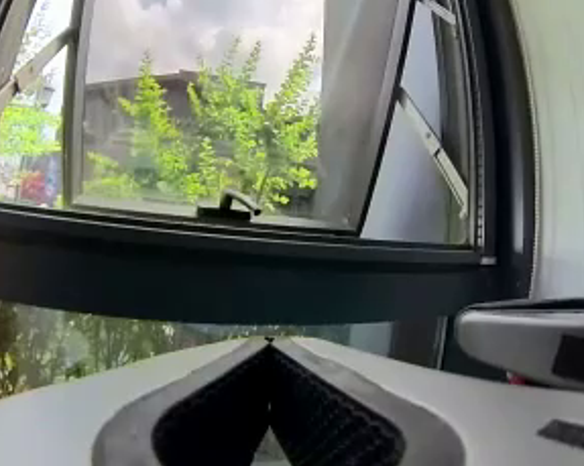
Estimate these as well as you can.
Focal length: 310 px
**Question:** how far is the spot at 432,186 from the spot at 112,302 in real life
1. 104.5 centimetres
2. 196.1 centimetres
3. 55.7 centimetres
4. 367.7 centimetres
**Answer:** 3

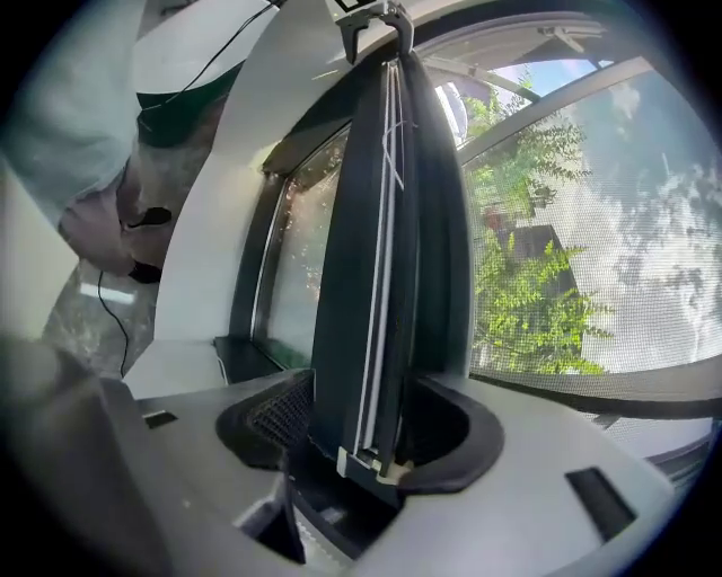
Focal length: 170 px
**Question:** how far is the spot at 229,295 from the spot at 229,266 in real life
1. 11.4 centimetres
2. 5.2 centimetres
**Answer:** 1

